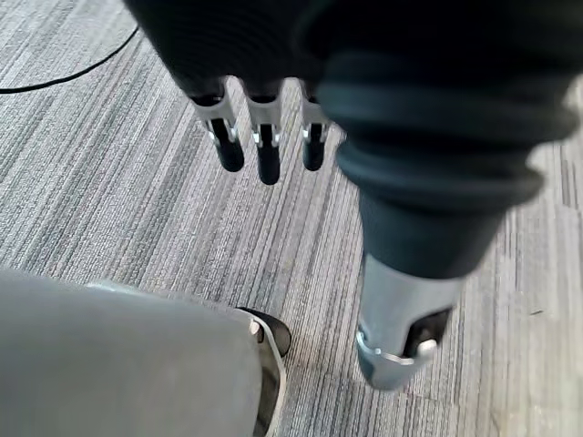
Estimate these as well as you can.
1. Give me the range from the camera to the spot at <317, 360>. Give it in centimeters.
Estimated at 43.3 centimeters.
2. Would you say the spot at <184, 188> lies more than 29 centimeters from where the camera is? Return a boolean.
true
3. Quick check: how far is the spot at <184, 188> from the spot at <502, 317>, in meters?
Looks like 0.627 meters.
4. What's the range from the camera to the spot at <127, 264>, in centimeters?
About 41.6 centimeters from the camera.
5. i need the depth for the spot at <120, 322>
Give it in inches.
It's about 4.5 inches away.
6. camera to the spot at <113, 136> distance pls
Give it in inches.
It's 18.4 inches away.
